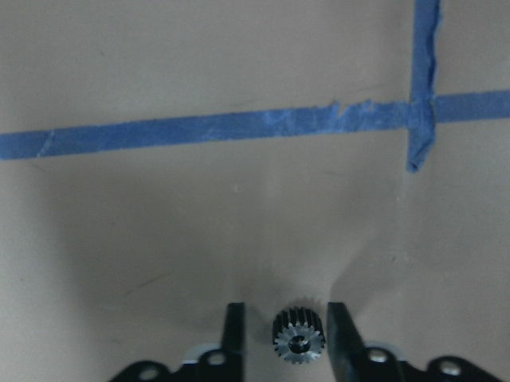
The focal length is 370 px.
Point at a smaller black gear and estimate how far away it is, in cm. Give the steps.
Location: (298, 334)
Opposite edges: (298, 308), (298, 363)
Apparent size = 363 - 308 = 55 px
True size ≈ 2.2 cm
Depth = focal length · true size / apparent size = 370 · 2.2 / 55 = 14.8 cm
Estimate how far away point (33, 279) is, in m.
0.158
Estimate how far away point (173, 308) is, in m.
0.161
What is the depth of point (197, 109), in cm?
13.4
